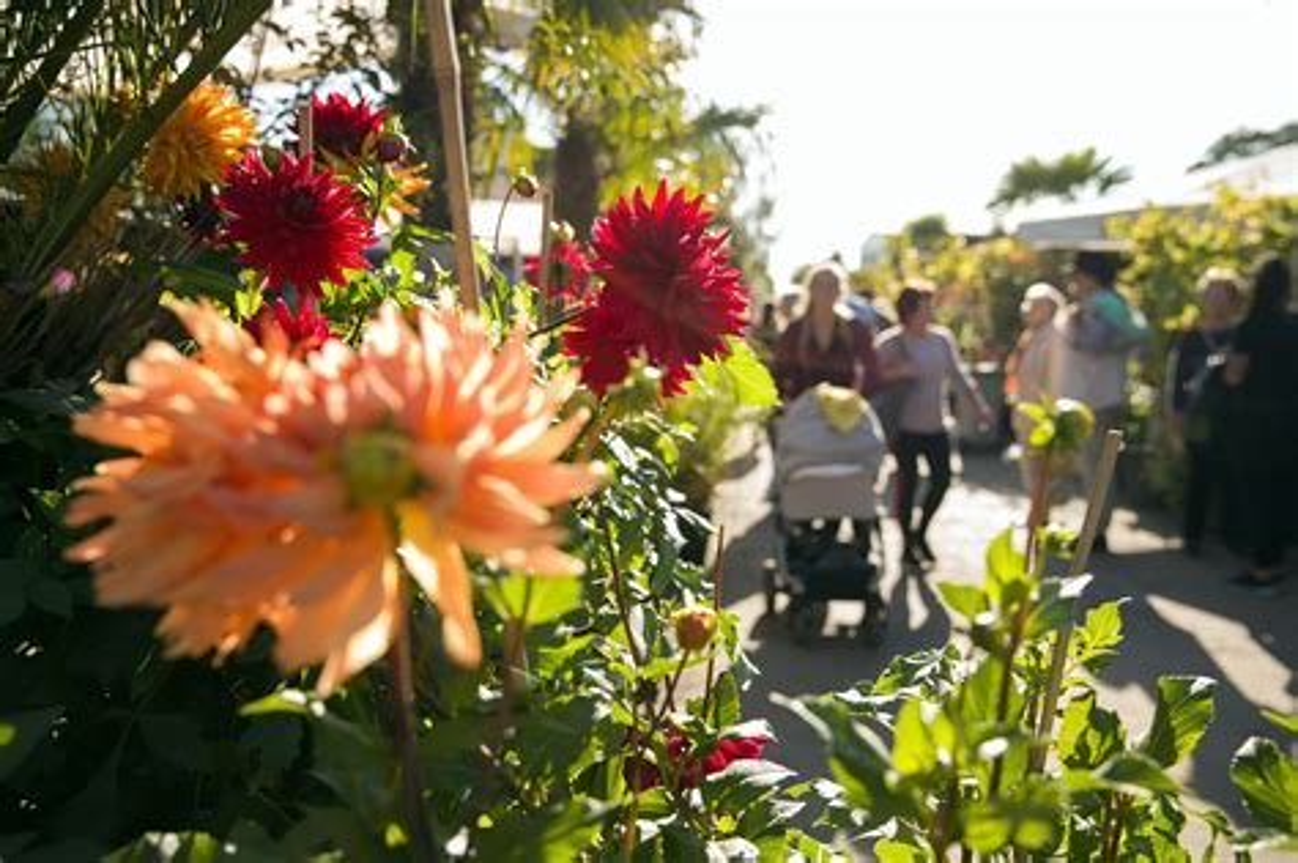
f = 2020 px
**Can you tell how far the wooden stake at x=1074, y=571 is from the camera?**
Approximately 2299 millimetres

